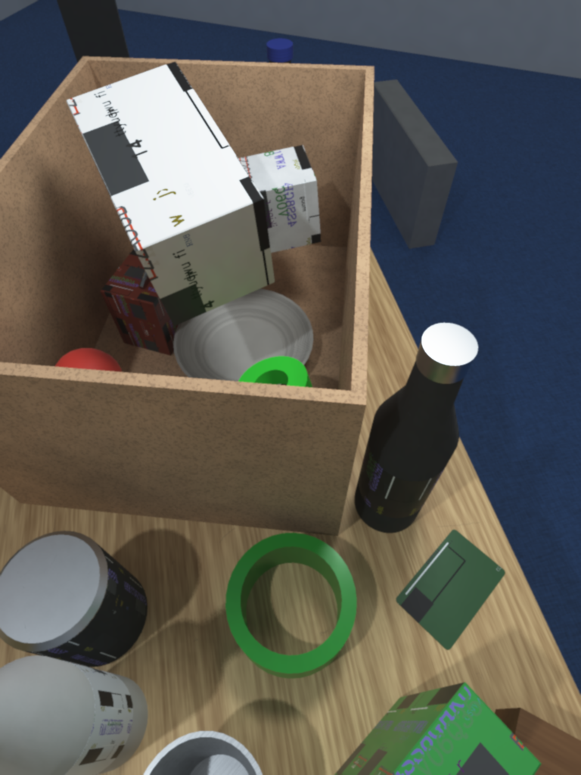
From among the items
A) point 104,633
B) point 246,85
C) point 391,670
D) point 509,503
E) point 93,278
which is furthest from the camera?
point 509,503

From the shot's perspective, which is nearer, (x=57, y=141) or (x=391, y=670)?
(x=391, y=670)

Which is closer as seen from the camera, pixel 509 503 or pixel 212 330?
pixel 212 330

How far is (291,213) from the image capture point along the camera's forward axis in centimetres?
47.8

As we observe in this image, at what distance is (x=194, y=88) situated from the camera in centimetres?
50.9

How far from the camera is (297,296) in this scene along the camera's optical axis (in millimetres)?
604

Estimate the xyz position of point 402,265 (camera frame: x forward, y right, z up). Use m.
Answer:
(1.868, 0.433, 0.471)

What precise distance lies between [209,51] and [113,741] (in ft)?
11.608

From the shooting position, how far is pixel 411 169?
1767 mm

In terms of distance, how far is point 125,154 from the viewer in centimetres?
35.0

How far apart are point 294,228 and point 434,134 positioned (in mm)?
1540

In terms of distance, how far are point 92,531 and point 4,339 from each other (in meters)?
0.185

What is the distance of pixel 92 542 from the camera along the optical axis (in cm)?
33.0

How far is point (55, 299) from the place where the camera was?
47.4cm

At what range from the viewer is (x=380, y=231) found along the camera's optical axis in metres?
1.983

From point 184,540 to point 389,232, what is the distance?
1.795 metres

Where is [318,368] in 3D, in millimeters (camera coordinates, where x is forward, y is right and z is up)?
(540, 32, 21)

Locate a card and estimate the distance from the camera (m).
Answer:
(450,588), 0.410 m
